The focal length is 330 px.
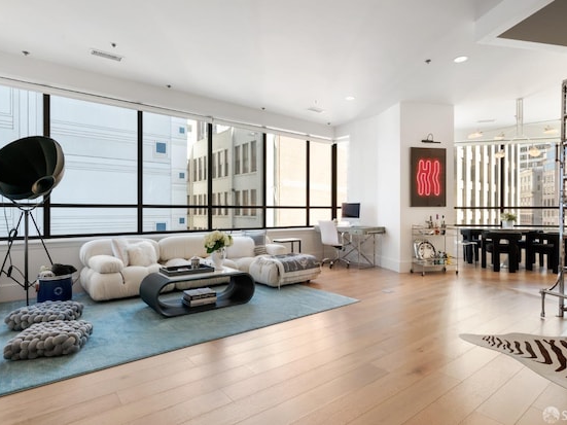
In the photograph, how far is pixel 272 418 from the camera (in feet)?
6.09

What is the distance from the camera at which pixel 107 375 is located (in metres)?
2.35

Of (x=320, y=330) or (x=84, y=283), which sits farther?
(x=84, y=283)

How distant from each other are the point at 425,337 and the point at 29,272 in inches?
191

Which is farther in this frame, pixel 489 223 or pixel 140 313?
pixel 489 223

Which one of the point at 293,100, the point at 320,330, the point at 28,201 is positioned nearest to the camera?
the point at 320,330

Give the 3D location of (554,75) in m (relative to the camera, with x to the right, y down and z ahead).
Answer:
(4.09, -2.07, 5.03)

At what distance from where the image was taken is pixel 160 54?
14.2 feet

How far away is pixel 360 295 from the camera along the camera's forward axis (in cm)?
454

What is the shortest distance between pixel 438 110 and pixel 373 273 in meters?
3.36

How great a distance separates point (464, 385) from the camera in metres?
2.19

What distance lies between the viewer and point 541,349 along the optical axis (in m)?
2.74

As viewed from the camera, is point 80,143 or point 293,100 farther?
point 293,100

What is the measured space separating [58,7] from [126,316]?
10.6 ft

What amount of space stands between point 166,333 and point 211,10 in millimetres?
3226

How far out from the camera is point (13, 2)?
10.7ft

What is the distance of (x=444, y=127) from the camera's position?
21.1ft

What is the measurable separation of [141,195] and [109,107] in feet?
5.00

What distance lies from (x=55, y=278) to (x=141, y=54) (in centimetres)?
299

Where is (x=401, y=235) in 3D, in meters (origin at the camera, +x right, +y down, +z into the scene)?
(2.23, 0.42, 6.25)

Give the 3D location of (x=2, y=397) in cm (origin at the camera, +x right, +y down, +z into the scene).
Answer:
(-174, 115, 206)

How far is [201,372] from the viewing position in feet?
7.86

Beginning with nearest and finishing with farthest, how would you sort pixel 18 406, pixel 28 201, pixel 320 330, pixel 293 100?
pixel 18 406, pixel 320 330, pixel 28 201, pixel 293 100
